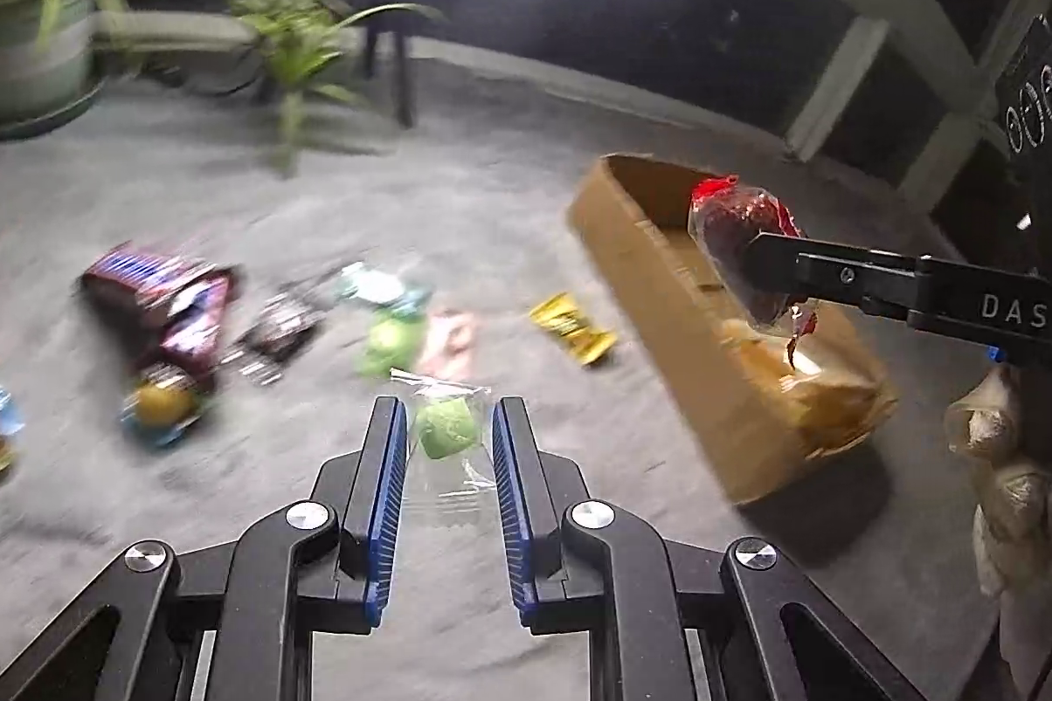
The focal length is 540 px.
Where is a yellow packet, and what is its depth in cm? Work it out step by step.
Location: (572, 329)
Edges: (543, 301), (606, 356)
Span in pixels = √((606 − 543)² + (356 − 301)²) = 84 px
Physical span ≈ 5.2 cm
Distance = focal length × physical span ÷ span in pixels = 540 × 5.2 ÷ 84 = 33.4 cm
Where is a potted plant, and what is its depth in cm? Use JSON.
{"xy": [22, 43], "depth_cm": 24.9}
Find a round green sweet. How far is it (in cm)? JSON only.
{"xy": [447, 430], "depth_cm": 12.6}
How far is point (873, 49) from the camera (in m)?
0.65
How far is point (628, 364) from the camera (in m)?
0.32
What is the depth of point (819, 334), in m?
0.35
